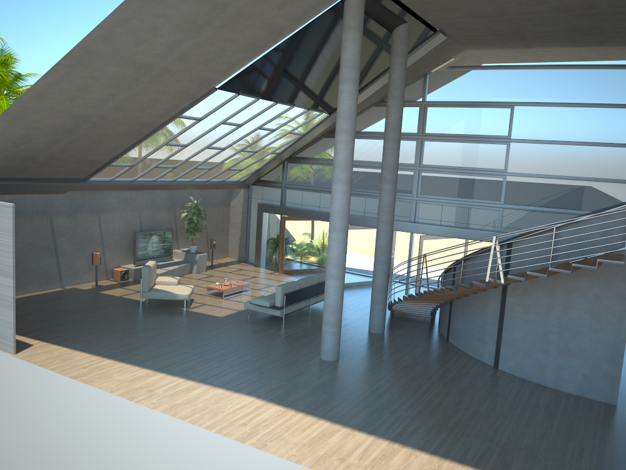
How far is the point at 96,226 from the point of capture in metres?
15.9

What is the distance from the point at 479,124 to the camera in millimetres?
15276

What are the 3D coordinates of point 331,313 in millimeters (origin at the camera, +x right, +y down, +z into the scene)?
(359, 1513, 10763)

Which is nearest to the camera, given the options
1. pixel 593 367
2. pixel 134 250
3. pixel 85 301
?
pixel 593 367

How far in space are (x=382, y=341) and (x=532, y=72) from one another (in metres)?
8.19

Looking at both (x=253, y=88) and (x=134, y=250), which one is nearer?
(x=253, y=88)

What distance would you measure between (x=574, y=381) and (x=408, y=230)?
23.4 feet

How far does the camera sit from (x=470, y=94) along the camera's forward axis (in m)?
15.3

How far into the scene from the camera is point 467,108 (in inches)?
605

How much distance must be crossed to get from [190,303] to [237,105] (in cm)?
520

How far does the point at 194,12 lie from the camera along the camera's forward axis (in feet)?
29.1

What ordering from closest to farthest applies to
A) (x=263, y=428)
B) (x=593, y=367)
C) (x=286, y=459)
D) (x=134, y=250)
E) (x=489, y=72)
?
1. (x=286, y=459)
2. (x=263, y=428)
3. (x=593, y=367)
4. (x=489, y=72)
5. (x=134, y=250)

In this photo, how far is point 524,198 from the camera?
15.0 m

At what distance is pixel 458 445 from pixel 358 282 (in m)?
10.0

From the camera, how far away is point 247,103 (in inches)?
515

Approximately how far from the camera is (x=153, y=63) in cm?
990

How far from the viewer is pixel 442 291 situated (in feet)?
34.8

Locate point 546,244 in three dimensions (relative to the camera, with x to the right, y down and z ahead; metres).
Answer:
(4.26, 0.18, 10.13)

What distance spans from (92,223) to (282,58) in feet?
25.6

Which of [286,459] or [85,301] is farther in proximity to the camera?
[85,301]

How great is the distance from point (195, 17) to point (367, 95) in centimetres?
725

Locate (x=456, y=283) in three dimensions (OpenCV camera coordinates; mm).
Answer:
(3189, 1082, 12354)

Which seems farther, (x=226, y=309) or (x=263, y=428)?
(x=226, y=309)
